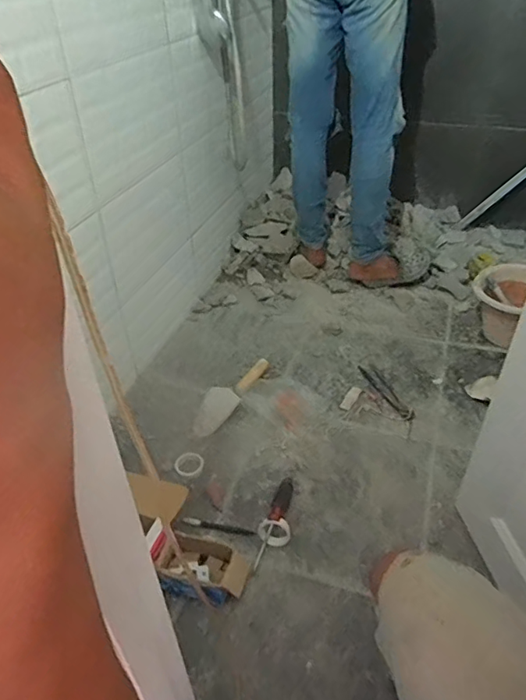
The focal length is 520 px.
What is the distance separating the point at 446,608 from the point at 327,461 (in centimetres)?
54.0

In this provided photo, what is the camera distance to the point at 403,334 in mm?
1547

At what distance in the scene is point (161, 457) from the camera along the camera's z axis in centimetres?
115.5

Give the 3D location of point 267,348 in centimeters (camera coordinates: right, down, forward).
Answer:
(1.2, -0.6, 147.5)

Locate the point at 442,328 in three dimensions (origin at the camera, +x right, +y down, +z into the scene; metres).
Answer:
(0.523, -0.062, 1.513)

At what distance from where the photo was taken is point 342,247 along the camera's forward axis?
1840mm

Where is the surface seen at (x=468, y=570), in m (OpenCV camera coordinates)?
(0.273, 0.293, 0.690)

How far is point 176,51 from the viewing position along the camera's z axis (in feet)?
4.117

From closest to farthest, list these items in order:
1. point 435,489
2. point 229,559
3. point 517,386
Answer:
point 517,386
point 229,559
point 435,489

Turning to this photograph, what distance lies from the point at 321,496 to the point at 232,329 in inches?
24.97

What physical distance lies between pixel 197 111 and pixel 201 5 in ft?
0.812

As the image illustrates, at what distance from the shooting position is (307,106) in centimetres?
154.0

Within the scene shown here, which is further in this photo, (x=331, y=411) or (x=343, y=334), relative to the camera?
(x=343, y=334)

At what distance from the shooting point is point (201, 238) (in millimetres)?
1668

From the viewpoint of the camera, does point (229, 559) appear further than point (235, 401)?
No

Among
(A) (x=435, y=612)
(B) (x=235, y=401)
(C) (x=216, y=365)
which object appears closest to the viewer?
(A) (x=435, y=612)

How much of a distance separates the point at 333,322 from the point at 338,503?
2.129 ft

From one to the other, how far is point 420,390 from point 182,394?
600 millimetres

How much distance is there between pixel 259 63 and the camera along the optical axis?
5.843ft

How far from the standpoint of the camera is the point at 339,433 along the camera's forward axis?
1206 mm

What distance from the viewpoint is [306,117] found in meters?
1.569

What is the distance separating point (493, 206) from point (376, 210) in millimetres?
692

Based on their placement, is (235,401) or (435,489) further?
(235,401)
